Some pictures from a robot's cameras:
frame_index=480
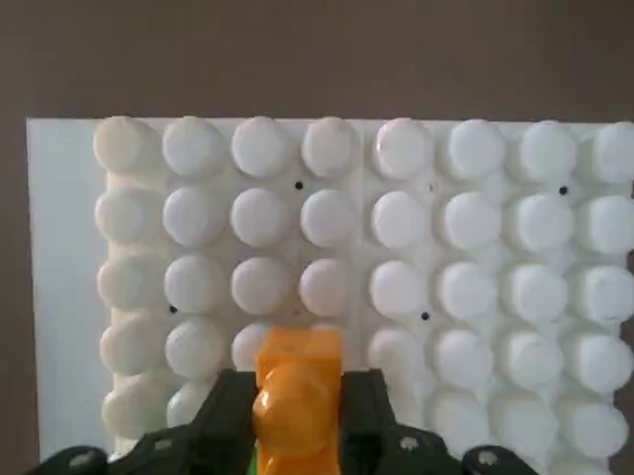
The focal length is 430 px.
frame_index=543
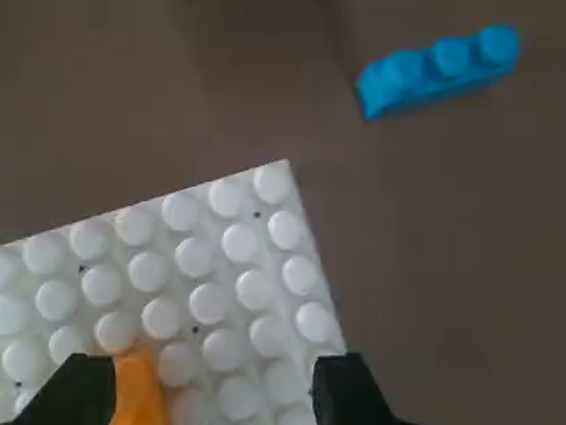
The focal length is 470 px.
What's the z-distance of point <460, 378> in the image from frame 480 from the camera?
approximately 19.4 centimetres

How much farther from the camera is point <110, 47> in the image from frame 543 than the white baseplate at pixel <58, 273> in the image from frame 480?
11.1 centimetres

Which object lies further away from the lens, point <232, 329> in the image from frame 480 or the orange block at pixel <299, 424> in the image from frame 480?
point <232, 329> in the image from frame 480

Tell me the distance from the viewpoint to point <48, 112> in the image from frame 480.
approximately 23.0 centimetres

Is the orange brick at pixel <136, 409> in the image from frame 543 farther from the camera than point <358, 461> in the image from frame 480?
yes

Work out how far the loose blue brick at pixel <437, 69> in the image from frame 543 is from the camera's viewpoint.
approximately 30.8 centimetres

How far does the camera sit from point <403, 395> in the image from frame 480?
approximately 20.0 centimetres

